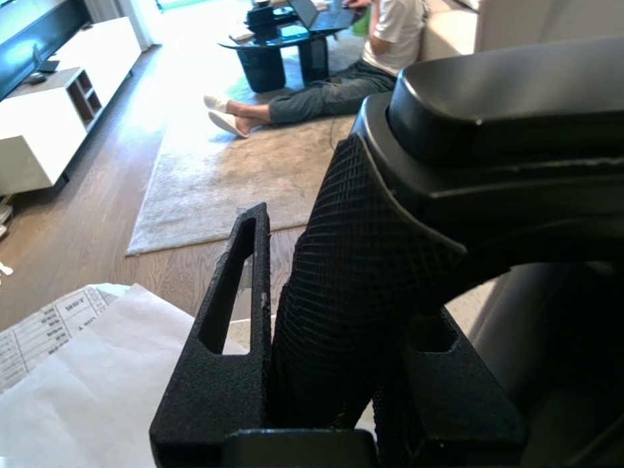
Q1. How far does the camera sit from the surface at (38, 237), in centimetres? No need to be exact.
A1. 193 centimetres.

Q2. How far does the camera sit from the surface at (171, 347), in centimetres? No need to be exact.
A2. 37 centimetres.

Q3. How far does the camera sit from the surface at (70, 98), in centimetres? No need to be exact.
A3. 225 centimetres.

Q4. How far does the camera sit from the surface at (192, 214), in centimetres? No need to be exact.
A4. 192 centimetres.

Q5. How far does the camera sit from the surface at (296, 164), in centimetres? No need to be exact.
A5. 212 centimetres.

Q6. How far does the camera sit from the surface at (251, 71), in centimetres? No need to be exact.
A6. 259 centimetres.

